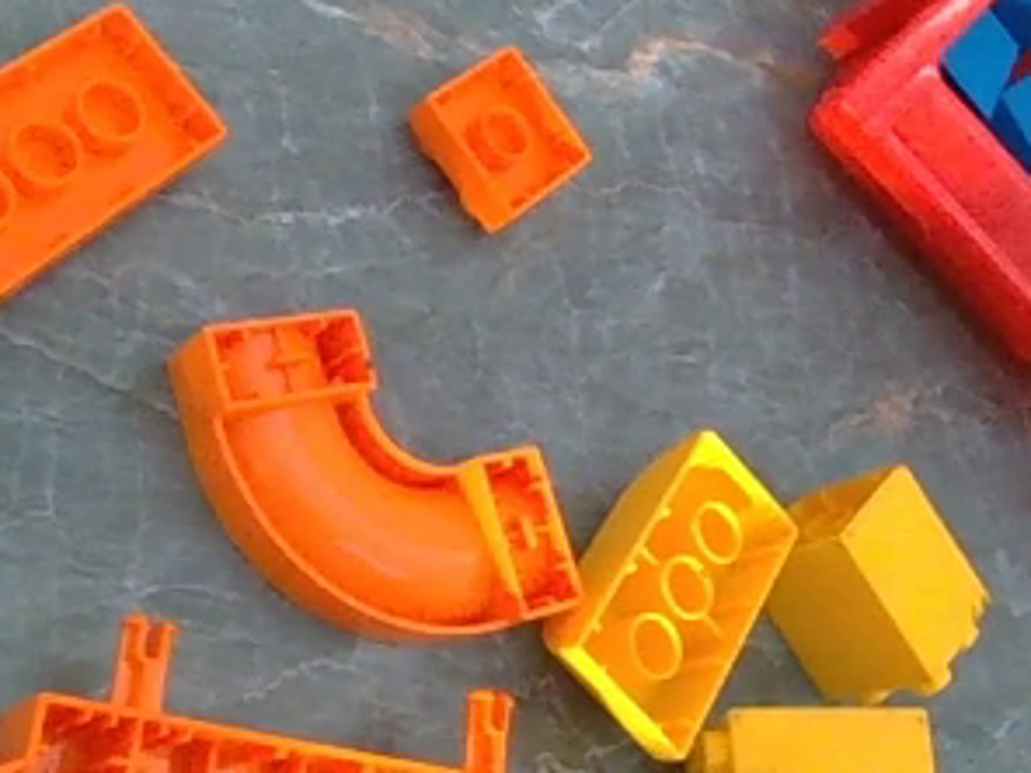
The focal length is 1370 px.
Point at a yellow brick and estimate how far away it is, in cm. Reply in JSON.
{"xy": [687, 555], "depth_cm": 28.0}
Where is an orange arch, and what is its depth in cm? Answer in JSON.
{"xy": [391, 544], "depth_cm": 25.1}
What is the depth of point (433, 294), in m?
0.291
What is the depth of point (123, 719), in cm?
20.1
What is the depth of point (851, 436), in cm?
35.1
